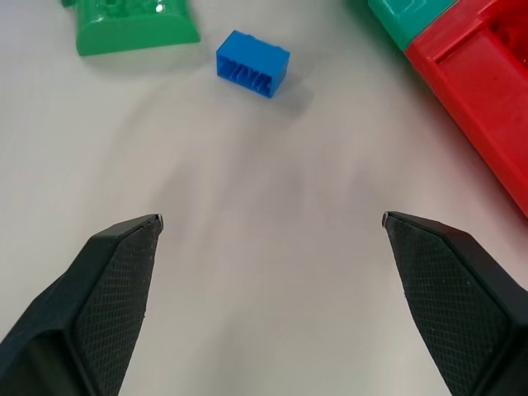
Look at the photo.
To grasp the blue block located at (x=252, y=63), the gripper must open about 2.5 centimetres.
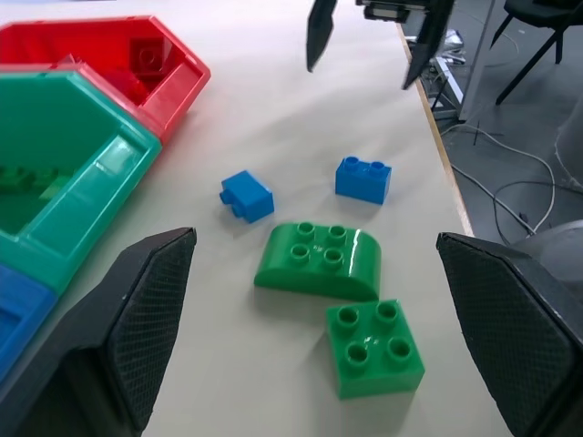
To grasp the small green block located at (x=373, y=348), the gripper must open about 3.3 centimetres.
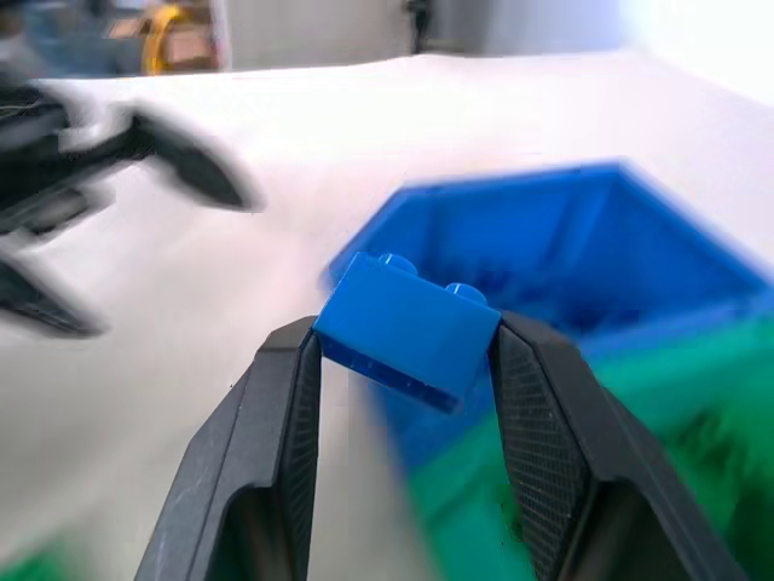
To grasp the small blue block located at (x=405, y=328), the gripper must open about 2.3 centimetres.
